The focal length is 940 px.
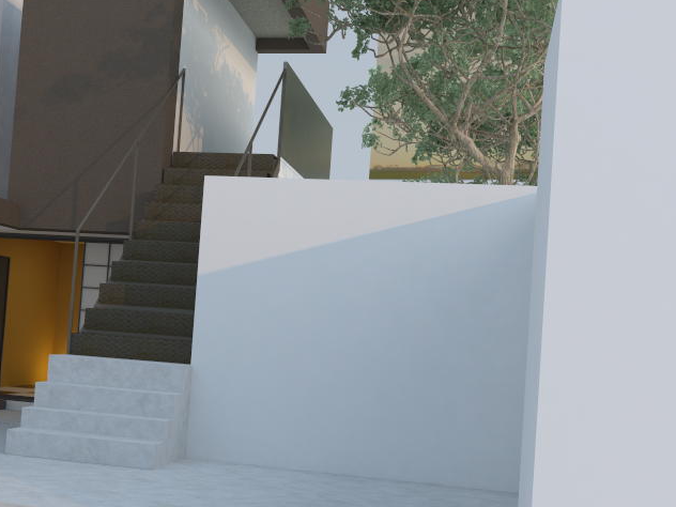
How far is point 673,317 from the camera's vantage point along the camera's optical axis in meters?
3.02

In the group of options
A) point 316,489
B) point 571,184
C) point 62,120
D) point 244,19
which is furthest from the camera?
point 244,19

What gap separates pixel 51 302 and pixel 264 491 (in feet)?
27.0

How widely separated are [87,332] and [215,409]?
4.81ft

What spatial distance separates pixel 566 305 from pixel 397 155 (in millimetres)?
19034

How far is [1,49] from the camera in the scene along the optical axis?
13284mm

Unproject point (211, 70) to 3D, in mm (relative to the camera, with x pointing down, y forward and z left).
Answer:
(-2208, 11407, 1532)

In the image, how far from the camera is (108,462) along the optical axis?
6.61m

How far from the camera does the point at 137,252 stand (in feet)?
28.8

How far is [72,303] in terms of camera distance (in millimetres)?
7747

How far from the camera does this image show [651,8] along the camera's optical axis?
312 centimetres

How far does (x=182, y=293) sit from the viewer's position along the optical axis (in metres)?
8.15

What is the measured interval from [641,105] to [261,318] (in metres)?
4.61

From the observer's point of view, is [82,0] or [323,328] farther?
[82,0]

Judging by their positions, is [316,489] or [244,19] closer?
[316,489]

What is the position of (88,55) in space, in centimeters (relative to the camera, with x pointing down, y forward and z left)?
(-213, 1007, 269)

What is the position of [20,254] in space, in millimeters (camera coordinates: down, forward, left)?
(3, 12407, 4258)

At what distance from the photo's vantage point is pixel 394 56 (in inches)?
874

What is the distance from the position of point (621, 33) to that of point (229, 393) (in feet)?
16.0

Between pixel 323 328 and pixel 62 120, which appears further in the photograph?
pixel 62 120

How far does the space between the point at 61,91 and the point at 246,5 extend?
10.2 ft

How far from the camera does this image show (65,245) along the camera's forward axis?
13.6 meters

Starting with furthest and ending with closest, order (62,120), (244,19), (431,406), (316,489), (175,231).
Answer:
1. (244,19)
2. (62,120)
3. (175,231)
4. (431,406)
5. (316,489)
